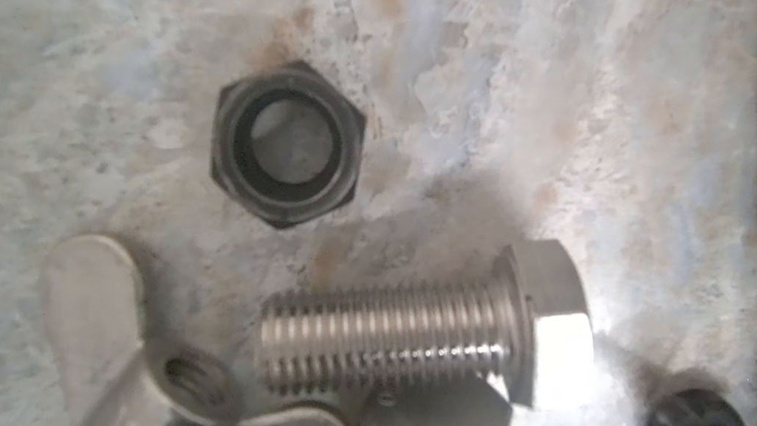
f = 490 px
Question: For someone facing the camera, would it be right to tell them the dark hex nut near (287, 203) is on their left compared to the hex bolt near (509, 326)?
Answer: No

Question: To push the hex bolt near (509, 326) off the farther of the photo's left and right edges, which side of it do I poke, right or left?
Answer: Right

